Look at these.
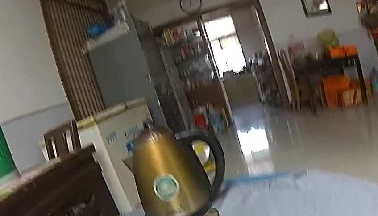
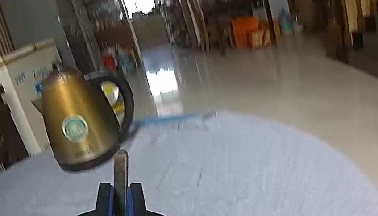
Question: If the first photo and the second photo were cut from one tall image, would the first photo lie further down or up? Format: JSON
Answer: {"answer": "up"}

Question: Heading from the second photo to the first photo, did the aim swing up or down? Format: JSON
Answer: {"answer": "up"}

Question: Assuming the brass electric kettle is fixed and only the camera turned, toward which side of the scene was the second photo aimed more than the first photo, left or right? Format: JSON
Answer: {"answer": "right"}

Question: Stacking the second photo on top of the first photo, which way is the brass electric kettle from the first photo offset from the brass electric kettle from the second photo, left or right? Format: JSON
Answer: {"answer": "right"}

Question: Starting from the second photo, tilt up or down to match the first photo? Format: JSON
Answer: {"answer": "up"}

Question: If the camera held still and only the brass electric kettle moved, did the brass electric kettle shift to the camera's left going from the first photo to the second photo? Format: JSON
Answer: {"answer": "yes"}

